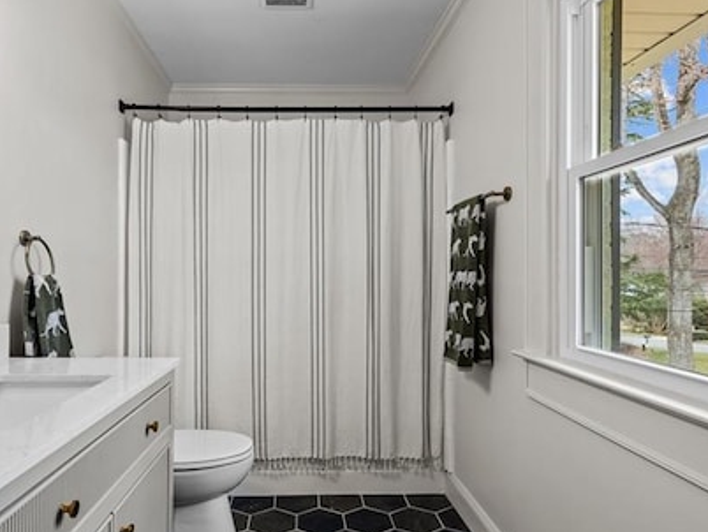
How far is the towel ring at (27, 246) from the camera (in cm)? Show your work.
Endpoints: (22, 230), (53, 275)
Real size ≈ 17.2 cm
Apparent size = sqrt((53 - 22)^2 + (275 - 230)^2) = 55 px
Focal length ≈ 530 px
Depth = focal length * real size / apparent size = 530 * 17.2 / 55 = 165.7 cm
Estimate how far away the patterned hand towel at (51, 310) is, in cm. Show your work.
Endpoints: (47, 274), (49, 357)
Real size ≈ 25.2 cm
Apparent size = sqrt((49 - 47)^2 + (357 - 274)^2) = 83 px
Depth = focal length * real size / apparent size = 530 * 25.2 / 83 = 160.9 cm
